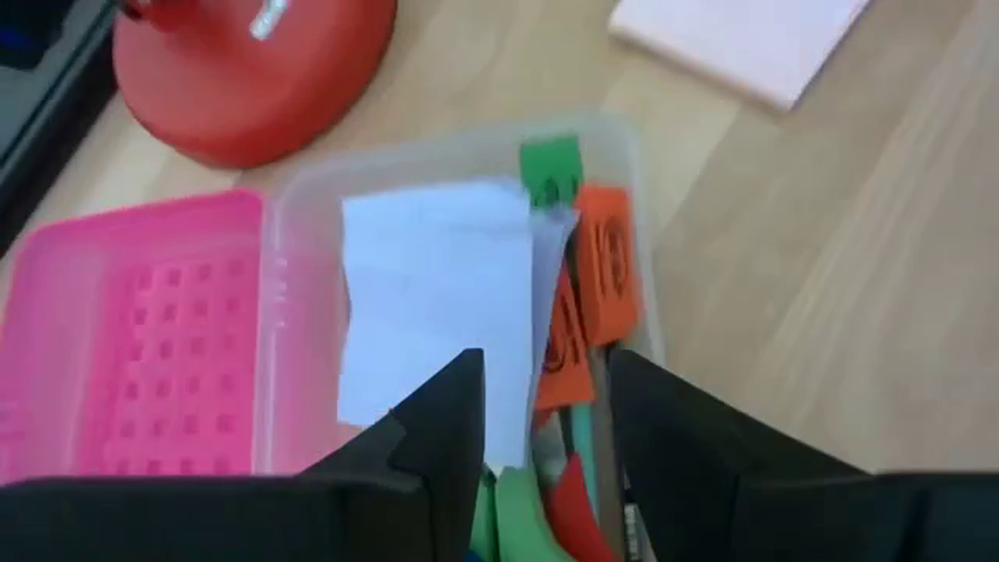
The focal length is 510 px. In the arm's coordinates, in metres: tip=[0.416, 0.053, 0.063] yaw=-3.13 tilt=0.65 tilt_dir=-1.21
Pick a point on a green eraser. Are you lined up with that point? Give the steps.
Green eraser: pixel (548, 166)
Going straight down, the gripper lands at: (577, 386)
Error right in the picture ≈ -0.005 m
Error up in the picture ≈ 0.070 m
Picture right, in the arm's axes = (cos(yaw), sin(yaw)) = (cos(-3.13), sin(-3.13)) = (-1.000, -0.012)
Picture up, in the arm's axes = (-sin(yaw), cos(yaw)) = (0.012, -1.000)
Move = error right · picture right + error up · picture up = -0.005 · (-1.000, -0.012) + 0.070 · (0.012, -1.000) = (0.006, -0.070) m
Goal = tip + move = (0.416, 0.053) + (0.006, -0.070) = (0.422, -0.017) m
Distance to move = √(0.006² + (-0.070)²) = 0.070 m
Lined up (within 0.02 m)? 0.070 ≥ 0.02, so no
